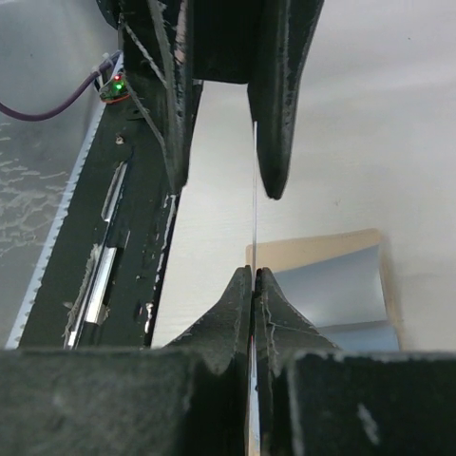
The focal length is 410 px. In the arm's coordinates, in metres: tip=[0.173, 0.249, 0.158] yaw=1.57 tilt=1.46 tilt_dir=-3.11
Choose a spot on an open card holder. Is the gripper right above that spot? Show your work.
Open card holder: at (332, 280)
Going straight down, the gripper lands at: (304, 373)
Error right in the image ≈ 0.025 m
Error up in the image ≈ 0.055 m
Image right, in the arm's axes = (cos(yaw), sin(yaw)) = (cos(1.57), sin(1.57)) = (0.001, 1.000)
Image up, in the arm's axes = (-sin(yaw), cos(yaw)) = (-1.000, 0.001)
Move = error right * image right + error up * image up = 0.025 * (0.001, 1.000) + 0.055 * (-1.000, 0.001) = (-0.055, 0.025) m
Target = tip + move = (0.173, 0.249) + (-0.055, 0.025) = (0.118, 0.274) m
Length of the move = sqrt((-0.055)^2 + 0.025^2) = 0.060 m
Lined up (within 0.02 m)? 0.060 >= 0.02, so no
